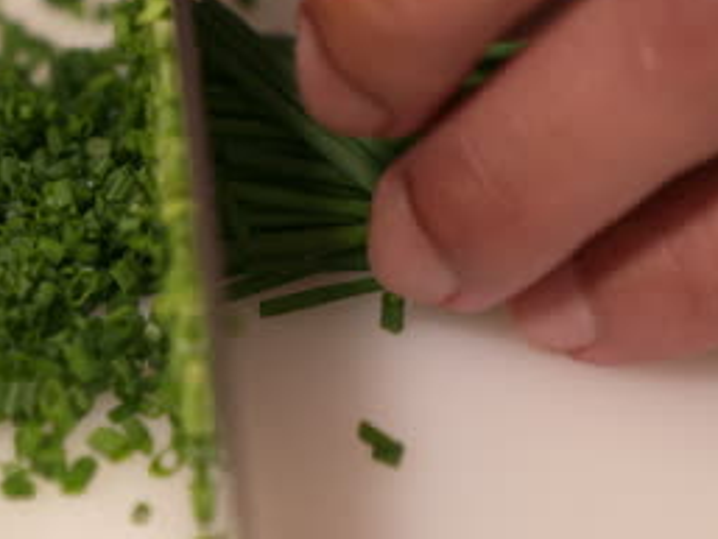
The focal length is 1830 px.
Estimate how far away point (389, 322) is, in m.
0.18
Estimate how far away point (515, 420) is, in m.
0.18
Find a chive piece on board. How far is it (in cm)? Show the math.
Position in the image: (319, 297)
Endpoints: (261, 311), (378, 283)
Span in pixels = √((378 − 261)² + (311 − 283)²) = 120 px
Real span ≈ 1.2 cm
Depth = focal length × real span ÷ span in pixels = 1830 × 1.2 ÷ 120 = 18.3 cm
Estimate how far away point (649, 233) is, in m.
0.17
